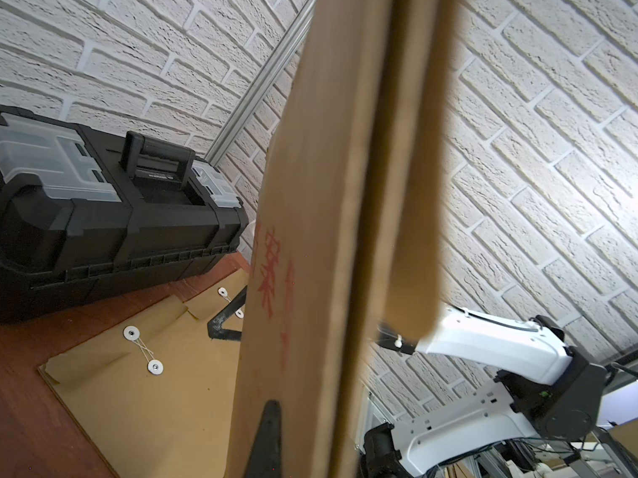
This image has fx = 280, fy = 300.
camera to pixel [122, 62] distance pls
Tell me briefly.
I'd estimate 18.0in.

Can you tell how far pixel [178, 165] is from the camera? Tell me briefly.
Depth: 18.4in.

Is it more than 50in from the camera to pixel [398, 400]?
No.

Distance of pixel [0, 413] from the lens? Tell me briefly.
Its depth is about 9.8in.

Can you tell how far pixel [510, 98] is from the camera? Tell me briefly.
The camera is 25.5in from pixel [510, 98].

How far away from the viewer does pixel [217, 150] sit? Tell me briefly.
32.2in.

